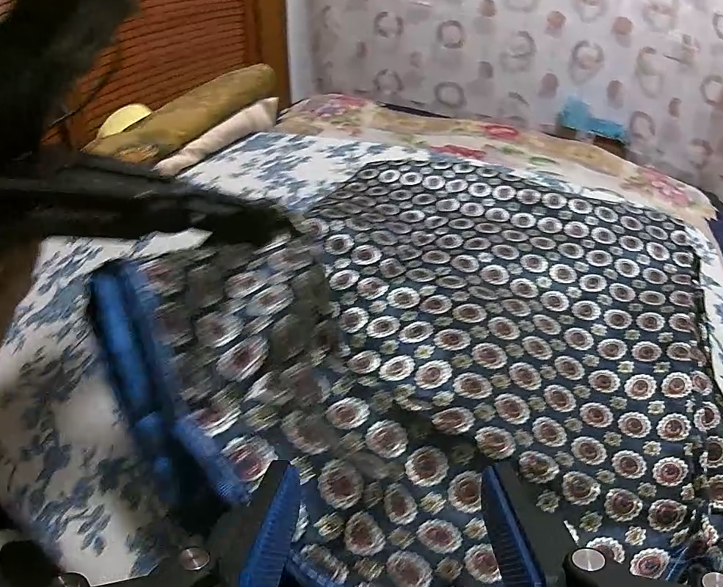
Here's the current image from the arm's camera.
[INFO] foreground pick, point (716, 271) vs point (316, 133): Point (716, 271).
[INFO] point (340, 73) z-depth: 217.5 centimetres.
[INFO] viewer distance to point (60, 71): 10.4 centimetres.
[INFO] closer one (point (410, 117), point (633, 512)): Point (633, 512).
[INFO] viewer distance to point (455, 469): 17.1 centimetres.
